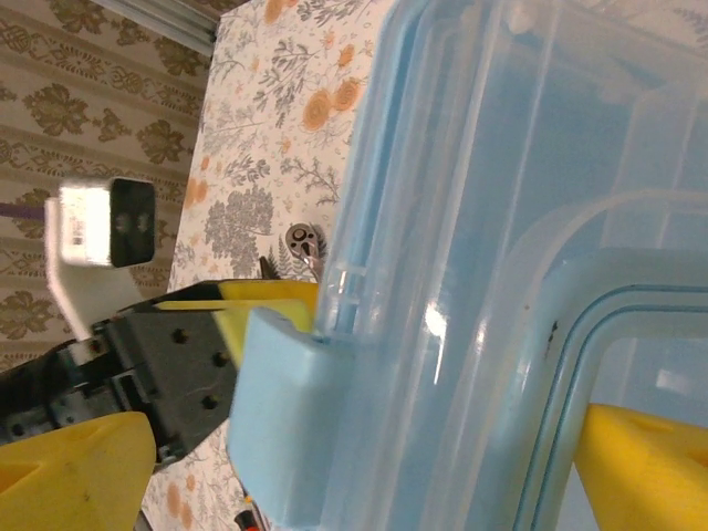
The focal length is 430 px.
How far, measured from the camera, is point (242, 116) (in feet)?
1.71

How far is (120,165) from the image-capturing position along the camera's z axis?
2.082 ft

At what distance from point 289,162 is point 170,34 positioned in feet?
1.26

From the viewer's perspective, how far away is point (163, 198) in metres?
0.69

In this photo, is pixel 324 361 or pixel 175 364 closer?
pixel 324 361

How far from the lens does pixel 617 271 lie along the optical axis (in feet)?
0.26

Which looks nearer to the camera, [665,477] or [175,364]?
[665,477]

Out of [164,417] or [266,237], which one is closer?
[164,417]

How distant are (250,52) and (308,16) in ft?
0.38

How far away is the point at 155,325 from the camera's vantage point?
16.3cm

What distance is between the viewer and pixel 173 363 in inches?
6.42

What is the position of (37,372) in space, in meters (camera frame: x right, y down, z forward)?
(-0.149, 0.050, 0.199)

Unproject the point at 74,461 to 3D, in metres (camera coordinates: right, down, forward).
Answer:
(-0.046, 0.032, 0.070)

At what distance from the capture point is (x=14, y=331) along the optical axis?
58.0 cm

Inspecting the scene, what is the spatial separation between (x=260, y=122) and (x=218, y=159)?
97mm

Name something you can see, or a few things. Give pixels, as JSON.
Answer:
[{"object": "clear lid", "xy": [487, 277]}]

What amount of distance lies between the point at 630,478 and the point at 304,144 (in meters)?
0.39

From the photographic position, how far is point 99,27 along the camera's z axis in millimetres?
587
